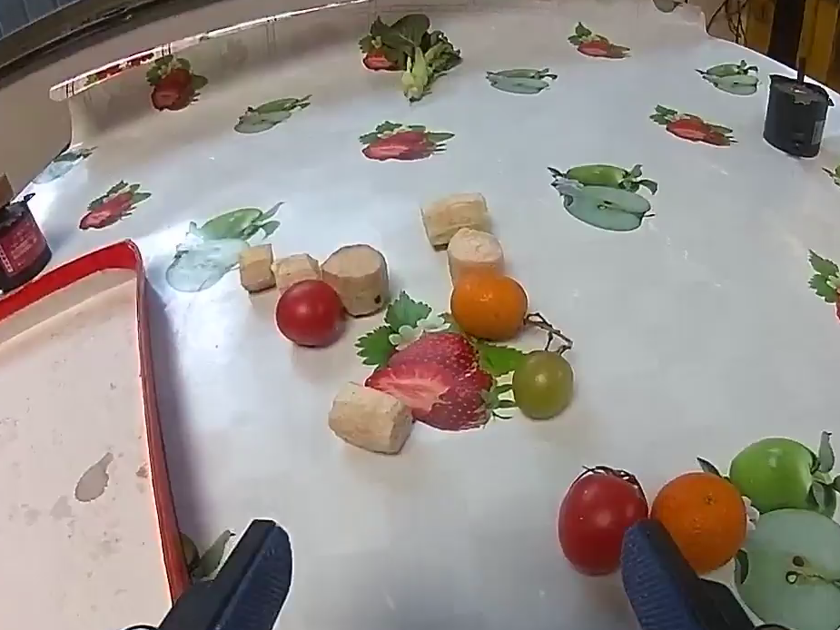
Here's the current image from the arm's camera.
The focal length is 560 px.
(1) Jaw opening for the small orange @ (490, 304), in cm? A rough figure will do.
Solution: Just about 4 cm.
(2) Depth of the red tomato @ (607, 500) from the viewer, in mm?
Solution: Roughly 178 mm.
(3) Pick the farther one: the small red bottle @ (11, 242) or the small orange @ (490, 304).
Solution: The small red bottle is further.
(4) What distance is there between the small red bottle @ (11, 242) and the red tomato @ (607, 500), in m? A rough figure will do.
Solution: Best guess: 0.46 m.
